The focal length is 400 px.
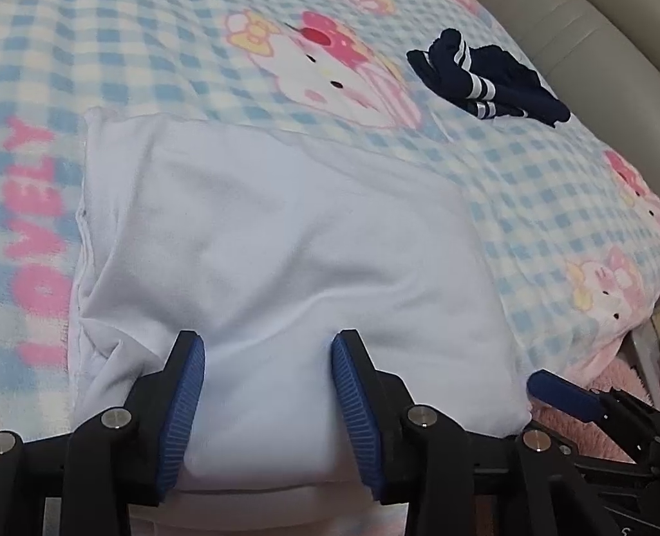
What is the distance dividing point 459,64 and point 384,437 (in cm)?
45.3

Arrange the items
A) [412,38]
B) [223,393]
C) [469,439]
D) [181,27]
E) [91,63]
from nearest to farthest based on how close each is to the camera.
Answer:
1. [469,439]
2. [223,393]
3. [91,63]
4. [181,27]
5. [412,38]

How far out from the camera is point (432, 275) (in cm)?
15.5

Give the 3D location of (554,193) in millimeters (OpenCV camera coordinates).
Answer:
(230, -69, 350)

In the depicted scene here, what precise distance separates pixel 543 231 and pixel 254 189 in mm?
303

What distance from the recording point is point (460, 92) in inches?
15.07

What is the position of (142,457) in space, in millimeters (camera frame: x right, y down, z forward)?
(-35, 39, 66)

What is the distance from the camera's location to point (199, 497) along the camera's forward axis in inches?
3.75

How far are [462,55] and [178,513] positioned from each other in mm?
499

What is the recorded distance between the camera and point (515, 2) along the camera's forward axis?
2.327ft

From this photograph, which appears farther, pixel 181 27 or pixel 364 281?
pixel 181 27

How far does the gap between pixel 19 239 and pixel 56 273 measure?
0.02 meters

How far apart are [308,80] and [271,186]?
17.3 centimetres

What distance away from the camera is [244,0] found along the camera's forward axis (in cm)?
30.9

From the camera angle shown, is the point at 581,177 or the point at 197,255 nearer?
the point at 197,255

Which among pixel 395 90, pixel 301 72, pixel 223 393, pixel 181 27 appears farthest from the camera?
pixel 395 90

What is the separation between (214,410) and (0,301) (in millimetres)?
75

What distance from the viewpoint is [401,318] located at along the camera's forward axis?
0.14 metres

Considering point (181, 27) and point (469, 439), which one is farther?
point (181, 27)

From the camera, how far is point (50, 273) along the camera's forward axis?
10.6cm

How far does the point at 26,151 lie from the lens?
11.8 centimetres

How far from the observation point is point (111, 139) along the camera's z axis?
0.410ft

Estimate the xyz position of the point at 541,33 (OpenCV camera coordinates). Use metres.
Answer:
(0.505, -0.501, 0.686)
